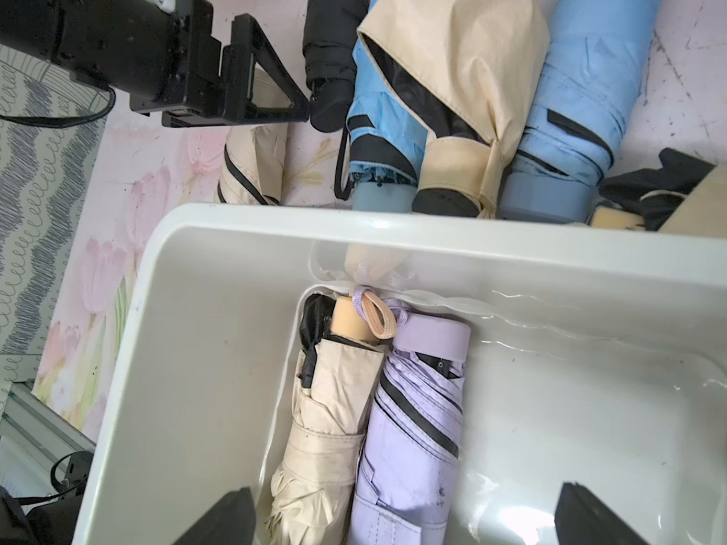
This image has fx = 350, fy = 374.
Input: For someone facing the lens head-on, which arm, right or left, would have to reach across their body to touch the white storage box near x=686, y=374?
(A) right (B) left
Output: A
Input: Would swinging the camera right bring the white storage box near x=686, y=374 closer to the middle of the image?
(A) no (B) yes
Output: B
